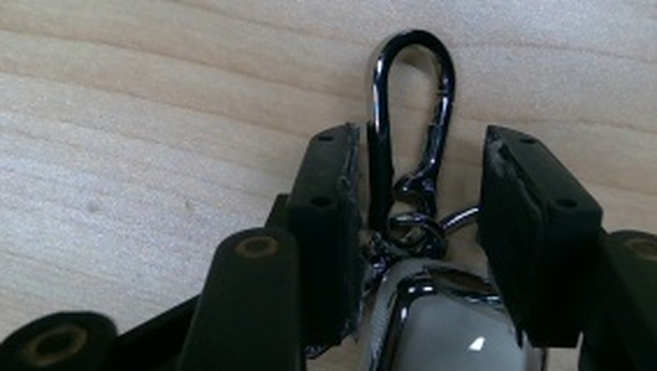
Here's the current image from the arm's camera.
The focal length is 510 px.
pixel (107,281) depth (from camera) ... 11.6 cm
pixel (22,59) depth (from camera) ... 10.9 cm
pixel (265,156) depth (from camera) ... 11.1 cm
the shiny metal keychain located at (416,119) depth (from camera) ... 10.9 cm
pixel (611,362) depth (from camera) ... 6.2 cm
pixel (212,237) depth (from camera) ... 11.4 cm
